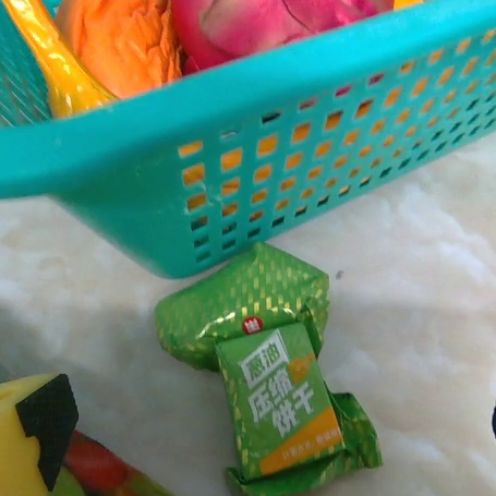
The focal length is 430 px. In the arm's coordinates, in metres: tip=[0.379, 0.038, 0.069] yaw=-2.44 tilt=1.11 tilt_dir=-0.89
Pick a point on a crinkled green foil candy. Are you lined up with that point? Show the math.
Crinkled green foil candy: at (266, 398)
Spot straight below the gripper: (278, 441)
Gap right in the image ≈ -0.004 m
Gap up in the image ≈ 0.012 m
Image right, in the arm's axes = (cos(yaw), sin(yaw)) = (cos(-2.44), sin(-2.44)) = (-0.764, -0.645)
Image up, in the arm's axes = (-sin(yaw), cos(yaw)) = (0.645, -0.764)
Move = gap right × image right + gap up × image up = -0.004 × (-0.764, -0.645) + 0.012 × (0.645, -0.764) = (0.011, -0.007) m
Goal = tip + move = (0.379, 0.038) + (0.011, -0.007) = (0.390, 0.031) m
Length of the move = √(0.011² + (-0.007)²) = 0.013 m
Lined up (within 0.02 m)? 0.013 < 0.02, so yes
